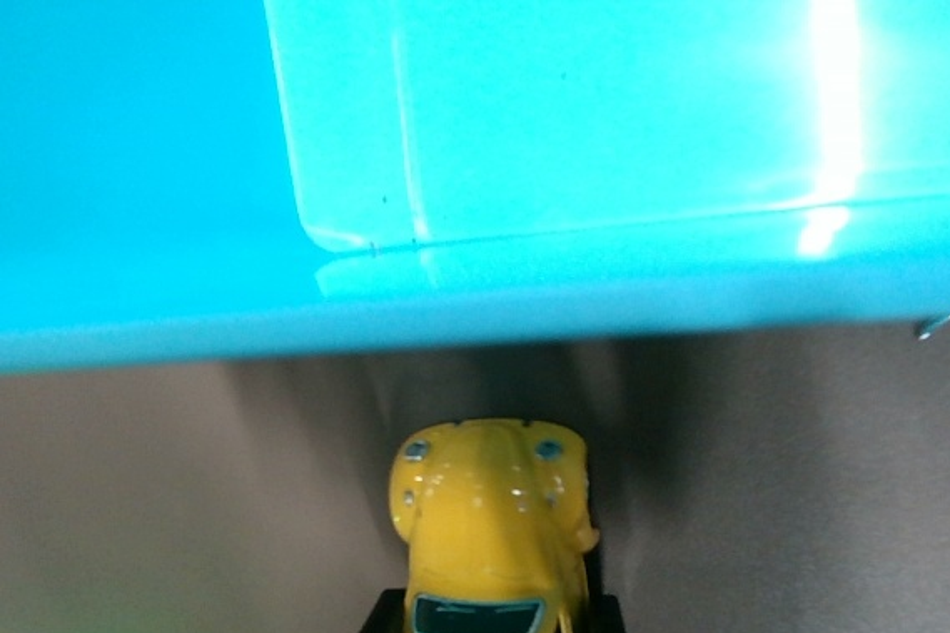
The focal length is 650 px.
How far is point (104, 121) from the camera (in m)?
0.10
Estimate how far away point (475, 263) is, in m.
0.14
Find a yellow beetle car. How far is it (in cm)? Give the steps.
Pixel: (488, 493)
Opposite edges: (405, 618), (588, 604)
Apparent size = sqrt((588 - 405)^2 + (618 - 604)^2) = 184 px
Actual size ≈ 4.1 cm
Distance = focal length * actual size / apparent size = 650 * 4.1 / 184 = 14.5 cm
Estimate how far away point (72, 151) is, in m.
0.10
